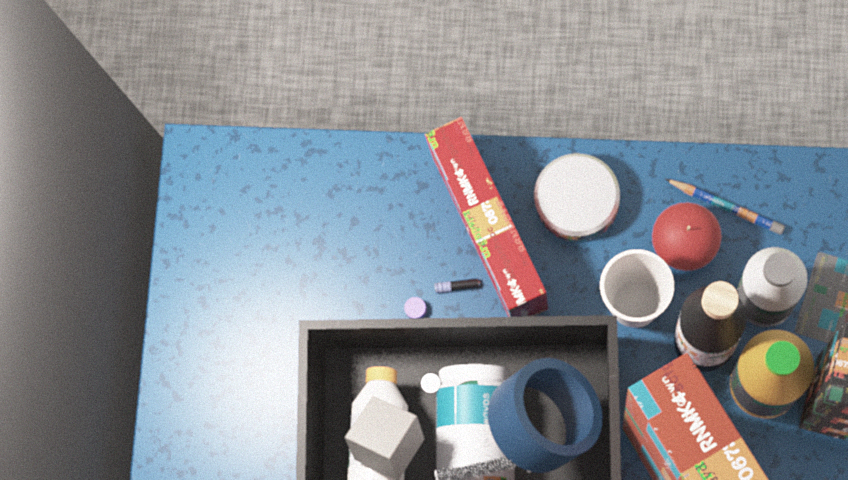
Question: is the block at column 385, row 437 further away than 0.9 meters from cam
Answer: yep

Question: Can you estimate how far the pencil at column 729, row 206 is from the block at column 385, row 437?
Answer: 0.43 meters

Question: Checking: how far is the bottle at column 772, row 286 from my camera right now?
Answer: 1.63 meters

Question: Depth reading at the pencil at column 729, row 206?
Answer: 1.77 meters

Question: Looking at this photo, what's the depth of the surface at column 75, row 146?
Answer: 1.64 meters

